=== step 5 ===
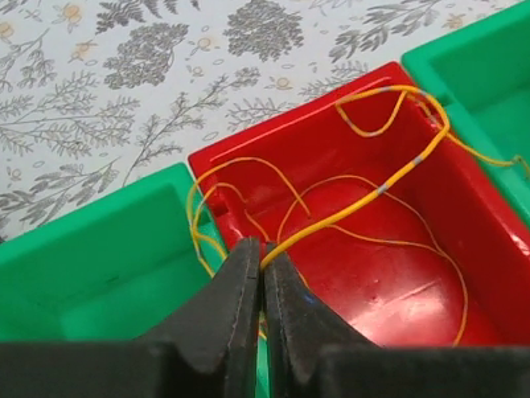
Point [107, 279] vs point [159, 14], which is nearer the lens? point [107, 279]
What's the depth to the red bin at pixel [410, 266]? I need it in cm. 29.6
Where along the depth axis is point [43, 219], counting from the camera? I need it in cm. 34.2
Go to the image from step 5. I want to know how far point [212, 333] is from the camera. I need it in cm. 8.2
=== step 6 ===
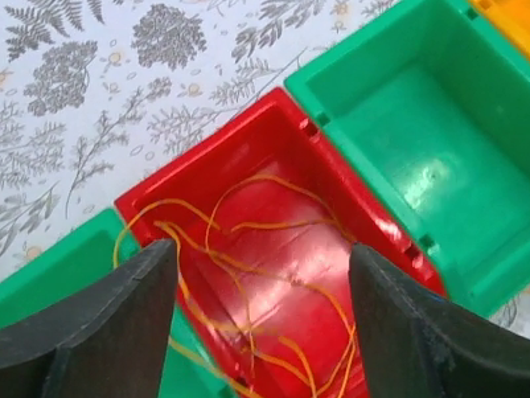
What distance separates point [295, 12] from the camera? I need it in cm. 40.7
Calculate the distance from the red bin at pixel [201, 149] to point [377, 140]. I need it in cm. 13.9
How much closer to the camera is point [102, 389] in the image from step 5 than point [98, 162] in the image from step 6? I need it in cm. 35.8
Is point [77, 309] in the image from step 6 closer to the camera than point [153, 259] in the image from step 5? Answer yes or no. yes
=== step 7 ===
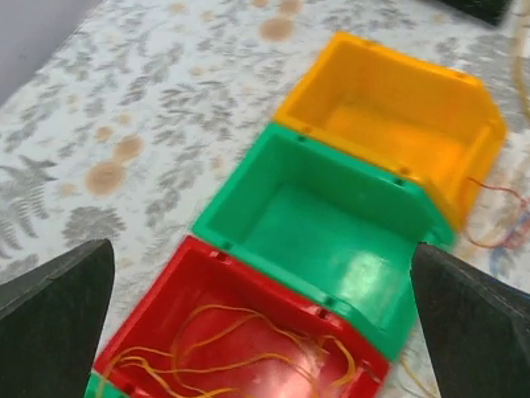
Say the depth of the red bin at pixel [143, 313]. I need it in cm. 37.9
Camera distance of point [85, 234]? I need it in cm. 50.8
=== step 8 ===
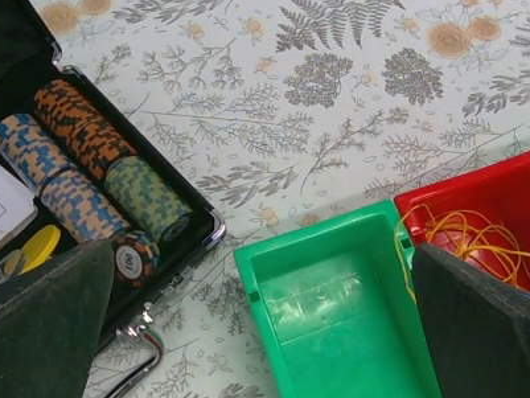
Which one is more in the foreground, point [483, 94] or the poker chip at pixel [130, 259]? poker chip at pixel [130, 259]
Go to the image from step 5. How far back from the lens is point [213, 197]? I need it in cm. 24.4
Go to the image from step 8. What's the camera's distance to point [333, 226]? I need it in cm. 36.0
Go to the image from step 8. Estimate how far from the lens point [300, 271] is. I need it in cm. 42.7
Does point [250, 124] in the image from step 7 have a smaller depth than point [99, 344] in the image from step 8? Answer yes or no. no
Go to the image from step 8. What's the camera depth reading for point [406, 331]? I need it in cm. 40.5
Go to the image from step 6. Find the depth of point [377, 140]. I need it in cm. 37.0
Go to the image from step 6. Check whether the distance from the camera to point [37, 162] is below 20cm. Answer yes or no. no
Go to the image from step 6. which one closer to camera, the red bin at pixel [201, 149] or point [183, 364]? red bin at pixel [201, 149]
